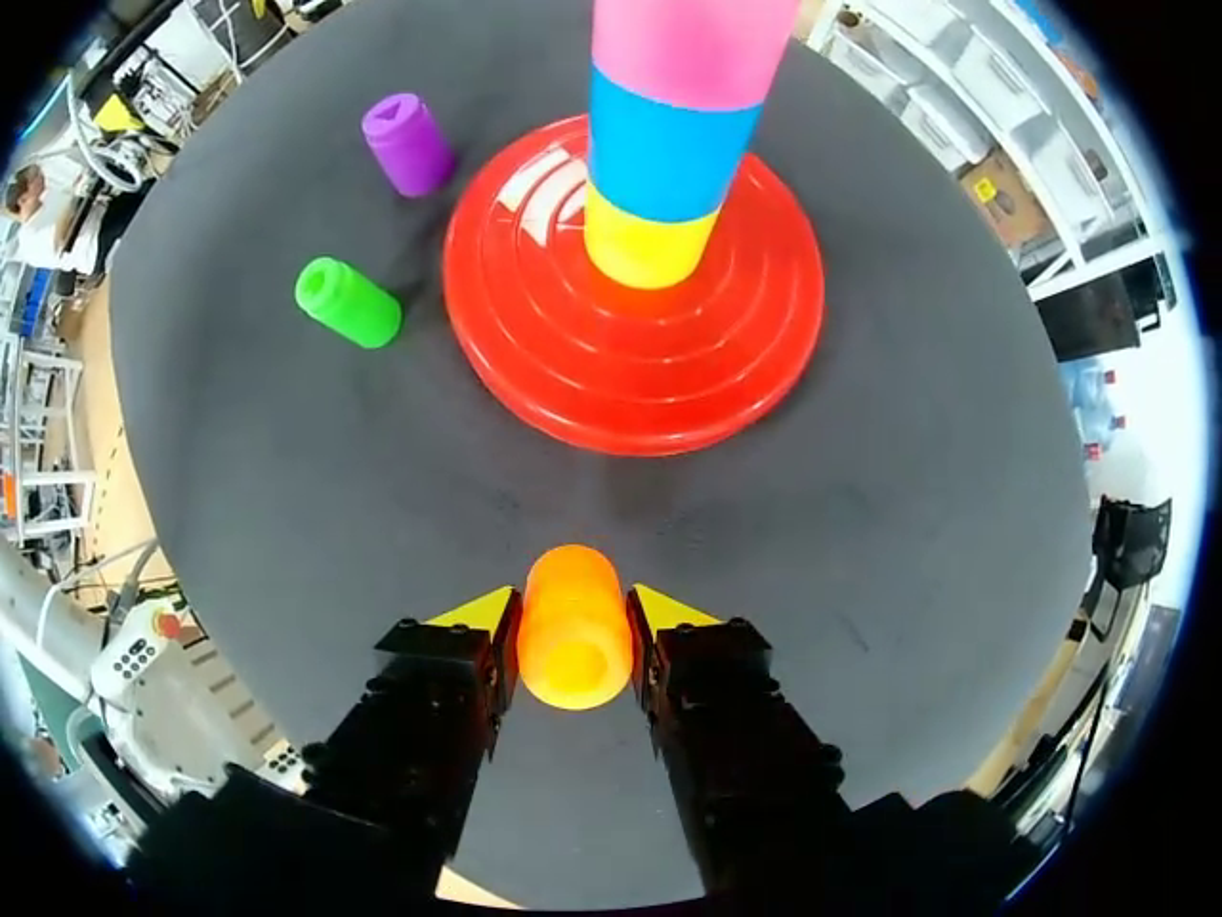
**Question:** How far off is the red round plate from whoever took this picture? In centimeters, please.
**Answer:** Around 14.1 centimeters.

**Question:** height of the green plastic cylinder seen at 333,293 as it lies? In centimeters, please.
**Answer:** Around 5.2 centimeters.

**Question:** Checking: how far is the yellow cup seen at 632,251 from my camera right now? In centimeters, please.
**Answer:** Around 11.9 centimeters.

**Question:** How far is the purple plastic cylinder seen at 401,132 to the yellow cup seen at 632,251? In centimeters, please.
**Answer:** Around 12.5 centimeters.

